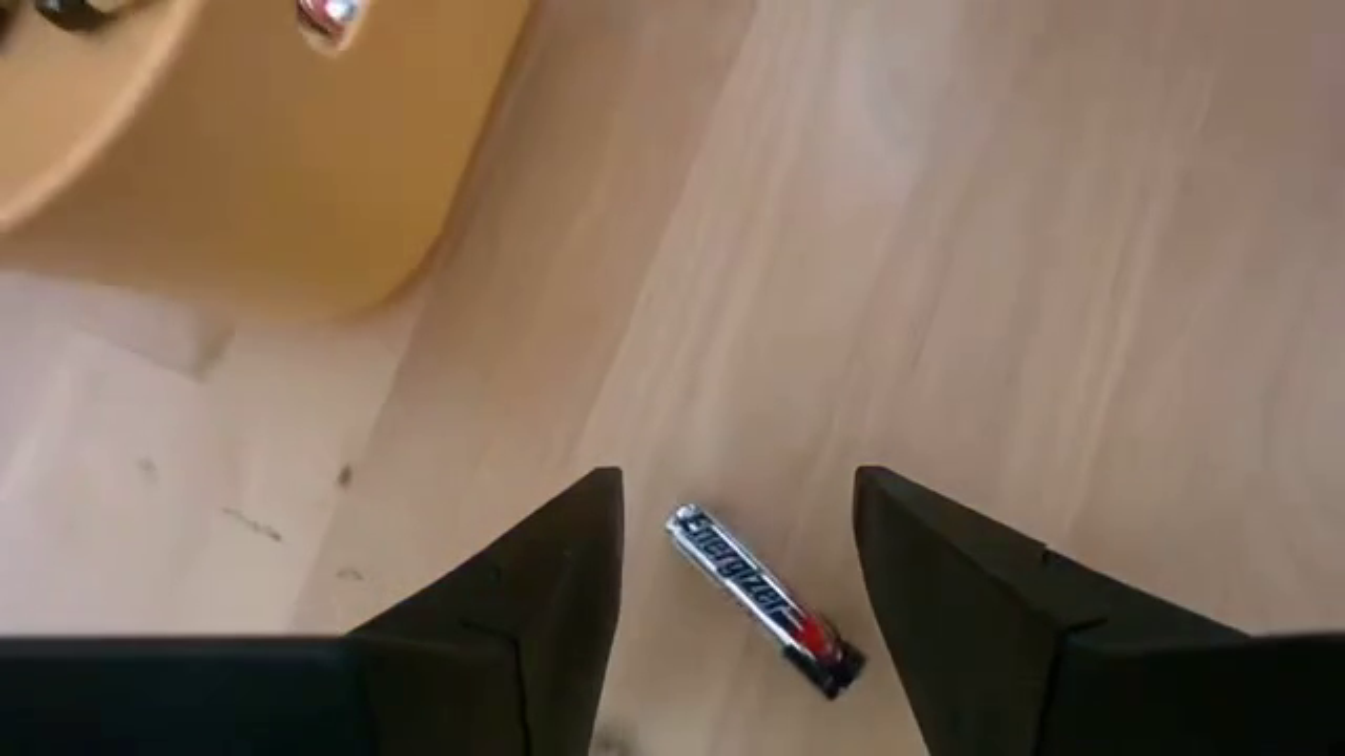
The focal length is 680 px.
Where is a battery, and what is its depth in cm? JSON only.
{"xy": [829, 660], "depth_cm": 12.3}
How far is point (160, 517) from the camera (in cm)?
15.6
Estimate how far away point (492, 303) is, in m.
0.151
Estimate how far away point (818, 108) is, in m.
0.146
